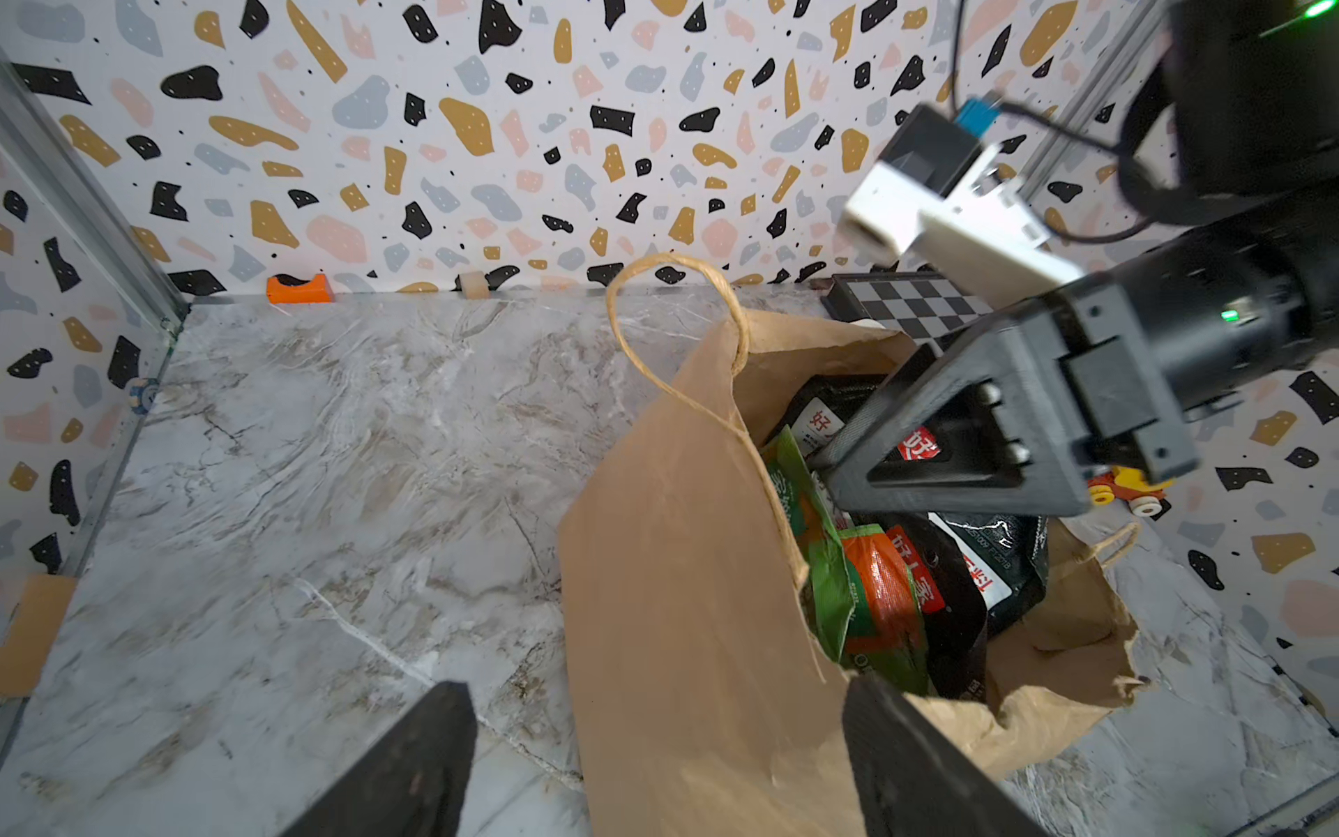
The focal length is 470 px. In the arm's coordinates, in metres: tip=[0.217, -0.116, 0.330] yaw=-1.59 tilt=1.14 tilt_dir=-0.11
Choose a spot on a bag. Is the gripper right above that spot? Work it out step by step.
Bag: at (708, 690)
Spot straight below the gripper: (584, 786)
Offset right in the picture ~ 0.039 m
Offset up in the picture ~ 0.022 m
Picture right, in the arm's axes = (cos(yaw), sin(yaw)) = (cos(-1.59), sin(-1.59)) = (-0.019, -1.000)
Picture up, in the arm's axes = (-sin(yaw), cos(yaw)) = (1.000, -0.019)
Move = offset right * picture right + offset up * picture up = 0.039 * (-0.019, -1.000) + 0.022 * (1.000, -0.019) = (0.021, -0.039) m
Target = tip + move = (0.217, -0.116) + (0.021, -0.039) = (0.238, -0.155) m
Distance to move = sqrt(0.021**2 + (-0.039)**2) = 0.044 m
Lined up (within 0.02 m)? 0.044 >= 0.02, so no
